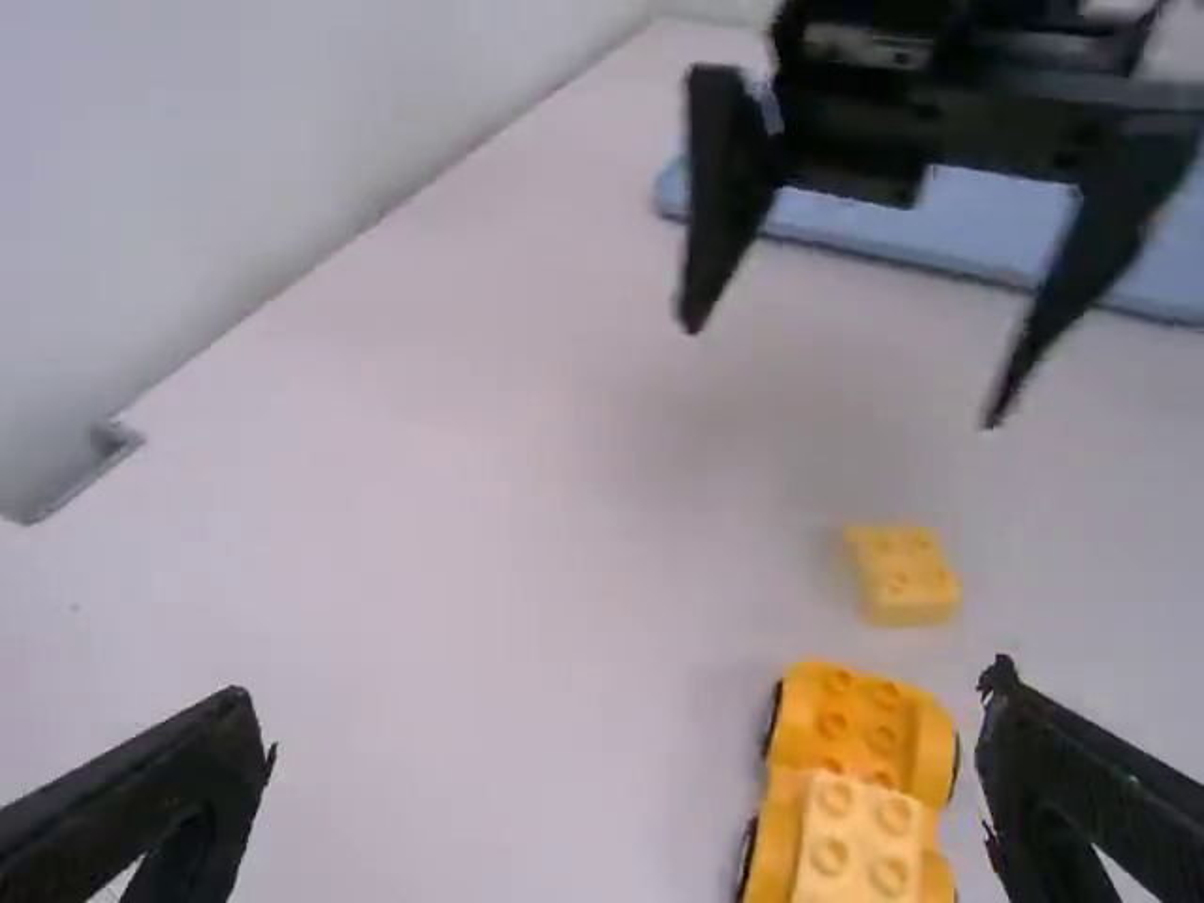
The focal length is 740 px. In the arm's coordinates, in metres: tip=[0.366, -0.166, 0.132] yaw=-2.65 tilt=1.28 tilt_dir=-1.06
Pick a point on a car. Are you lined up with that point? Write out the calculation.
Car: pixel (864, 725)
Where the gripper would land if it went straight down: below the picture
Offset right in the picture ≈ 0.072 m
Offset up in the picture ≈ 0.073 m
Picture right, in the arm's axes = (cos(yaw), sin(yaw)) = (cos(-2.65), sin(-2.65)) = (-0.882, -0.472)
Picture up, in the arm's axes = (-sin(yaw), cos(yaw)) = (0.472, -0.882)
Move = offset right * picture right + offset up * picture up = 0.072 * (-0.882, -0.472) + 0.073 * (0.472, -0.882) = (-0.029, -0.098) m
New position = tip + move = (0.366, -0.166) + (-0.029, -0.098) = (0.337, -0.264) m
Length of the move = sqrt((-0.029)^2 + (-0.098)^2) = 0.102 m
Lined up (within 0.02 m)? 0.102 >= 0.02, so no
